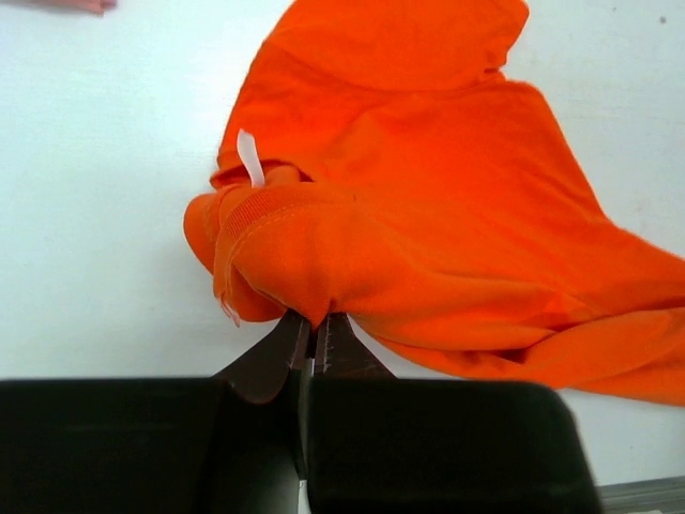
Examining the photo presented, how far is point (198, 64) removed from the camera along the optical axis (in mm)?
324

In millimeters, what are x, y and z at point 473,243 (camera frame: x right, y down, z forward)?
(117, -15, 354)

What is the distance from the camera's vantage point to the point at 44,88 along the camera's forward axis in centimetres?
30.5

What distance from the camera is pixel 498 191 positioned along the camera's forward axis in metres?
0.370

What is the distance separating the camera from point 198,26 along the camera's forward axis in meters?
0.321

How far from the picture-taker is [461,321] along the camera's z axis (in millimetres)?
317

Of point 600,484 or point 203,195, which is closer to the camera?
point 203,195

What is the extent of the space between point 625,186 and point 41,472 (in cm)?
49.9

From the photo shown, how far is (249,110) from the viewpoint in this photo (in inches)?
12.88

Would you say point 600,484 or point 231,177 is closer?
point 231,177

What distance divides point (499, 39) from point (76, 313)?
1.356 ft

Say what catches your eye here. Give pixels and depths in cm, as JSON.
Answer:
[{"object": "cloth", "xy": [428, 214], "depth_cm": 34.7}, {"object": "white tag", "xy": [249, 159], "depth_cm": 31.6}]

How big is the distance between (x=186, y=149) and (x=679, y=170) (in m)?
0.475

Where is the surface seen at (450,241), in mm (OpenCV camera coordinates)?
(95, -16, 345)

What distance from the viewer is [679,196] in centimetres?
42.5

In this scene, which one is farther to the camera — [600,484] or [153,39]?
[600,484]

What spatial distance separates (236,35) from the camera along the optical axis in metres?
0.327

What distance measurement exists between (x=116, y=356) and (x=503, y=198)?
35.3 cm
